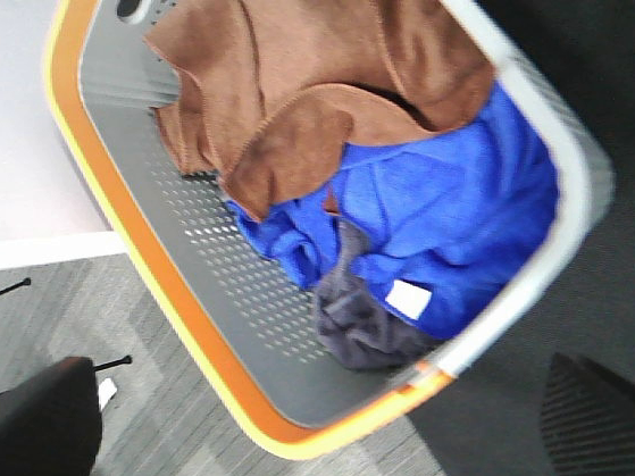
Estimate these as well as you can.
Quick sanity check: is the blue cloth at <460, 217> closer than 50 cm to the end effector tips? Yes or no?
yes
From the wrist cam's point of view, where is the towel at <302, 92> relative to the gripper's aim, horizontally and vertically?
Move 0.9 cm left and 3.5 cm up to align with the towel at <302, 92>.
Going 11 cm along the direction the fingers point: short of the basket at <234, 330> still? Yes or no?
yes
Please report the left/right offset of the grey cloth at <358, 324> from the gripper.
Roughly 3.3 cm right for the grey cloth at <358, 324>.
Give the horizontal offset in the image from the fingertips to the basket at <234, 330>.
From here, 5.8 cm left.
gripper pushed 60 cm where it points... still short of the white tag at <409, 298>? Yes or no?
no
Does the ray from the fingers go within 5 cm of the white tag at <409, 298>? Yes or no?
no
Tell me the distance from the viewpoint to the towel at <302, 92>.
That's 39.1 cm.
